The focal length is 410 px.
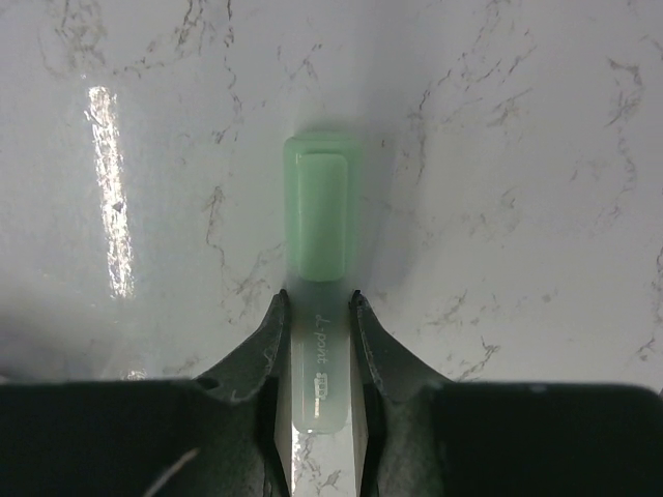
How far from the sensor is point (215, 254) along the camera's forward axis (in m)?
0.144

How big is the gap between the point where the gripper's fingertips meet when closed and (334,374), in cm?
2.6

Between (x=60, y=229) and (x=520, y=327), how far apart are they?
176mm

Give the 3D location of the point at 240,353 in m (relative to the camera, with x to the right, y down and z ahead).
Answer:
(-0.020, 0.024, 0.093)

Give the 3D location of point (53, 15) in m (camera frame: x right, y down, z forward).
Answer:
(-0.077, -0.066, 0.112)

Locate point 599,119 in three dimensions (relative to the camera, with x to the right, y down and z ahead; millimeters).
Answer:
(90, -43, 133)

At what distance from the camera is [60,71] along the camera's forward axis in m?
0.118

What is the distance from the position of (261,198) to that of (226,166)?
0.015 meters

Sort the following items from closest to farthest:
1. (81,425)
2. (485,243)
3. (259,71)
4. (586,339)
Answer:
(81,425) < (259,71) < (485,243) < (586,339)

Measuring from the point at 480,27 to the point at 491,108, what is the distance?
24 millimetres

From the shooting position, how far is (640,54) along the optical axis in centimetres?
12.6

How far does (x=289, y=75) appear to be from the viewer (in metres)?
0.122

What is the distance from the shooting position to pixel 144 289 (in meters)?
0.148

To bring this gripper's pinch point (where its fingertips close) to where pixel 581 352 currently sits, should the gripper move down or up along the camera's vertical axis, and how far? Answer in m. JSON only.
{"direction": "down", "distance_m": 0.024}

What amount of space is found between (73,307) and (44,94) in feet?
0.243

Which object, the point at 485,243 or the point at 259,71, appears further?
the point at 485,243

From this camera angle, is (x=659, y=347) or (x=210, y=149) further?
(x=659, y=347)

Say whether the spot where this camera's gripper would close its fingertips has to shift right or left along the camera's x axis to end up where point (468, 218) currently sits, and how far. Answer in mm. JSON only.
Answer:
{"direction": "right", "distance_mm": 52}

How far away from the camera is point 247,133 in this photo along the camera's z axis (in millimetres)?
128

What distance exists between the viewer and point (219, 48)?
11.8cm

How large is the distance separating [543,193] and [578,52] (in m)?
0.045

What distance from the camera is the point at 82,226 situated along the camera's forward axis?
13.7 cm

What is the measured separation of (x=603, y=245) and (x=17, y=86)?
0.205 meters

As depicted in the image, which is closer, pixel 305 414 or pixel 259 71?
pixel 259 71

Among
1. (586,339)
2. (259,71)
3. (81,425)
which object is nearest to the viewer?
(81,425)

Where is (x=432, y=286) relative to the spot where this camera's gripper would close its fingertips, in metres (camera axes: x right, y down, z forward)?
(0.041, -0.007, 0.005)

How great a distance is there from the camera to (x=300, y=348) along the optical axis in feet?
0.477
